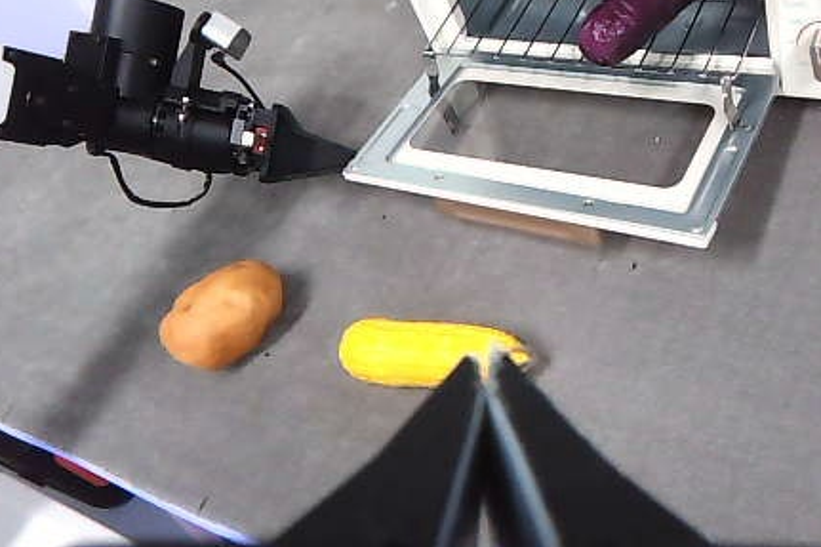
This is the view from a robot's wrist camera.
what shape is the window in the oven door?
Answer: It's roughly rectangular with rounded corners.
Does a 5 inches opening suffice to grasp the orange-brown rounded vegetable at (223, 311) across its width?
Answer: Yes.
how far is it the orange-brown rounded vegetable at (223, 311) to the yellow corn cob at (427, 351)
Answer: 6.4 inches.
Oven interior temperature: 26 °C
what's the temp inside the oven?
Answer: 26 °C
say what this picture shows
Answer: A wrist camera view of a grey work surface with a toaster oven, a few vegetable-like items and a second robot arm.
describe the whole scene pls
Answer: A small white oven sits at the top right with its door open and a purple item on the rack. A black robot arm reaches in from the left with its tip near the door. A brown potato-like item and a yellow corn-like item lie on the grey surface, with dark gripper fingers in the foreground.
